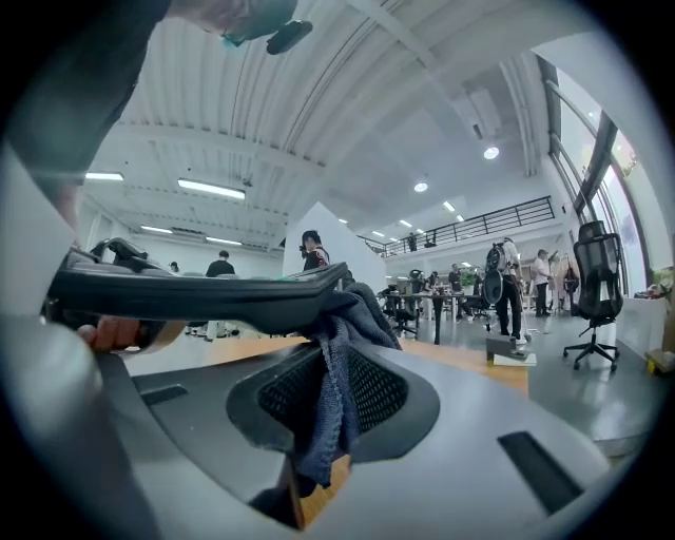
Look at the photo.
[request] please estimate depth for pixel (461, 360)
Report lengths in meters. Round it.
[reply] 0.48 m
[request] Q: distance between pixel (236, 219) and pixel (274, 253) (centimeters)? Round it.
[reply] 201 cm
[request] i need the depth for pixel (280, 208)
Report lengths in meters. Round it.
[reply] 3.55 m
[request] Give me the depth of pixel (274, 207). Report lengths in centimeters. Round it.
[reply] 350 cm
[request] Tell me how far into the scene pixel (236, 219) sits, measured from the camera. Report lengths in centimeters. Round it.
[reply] 399 cm
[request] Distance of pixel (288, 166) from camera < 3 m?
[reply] yes
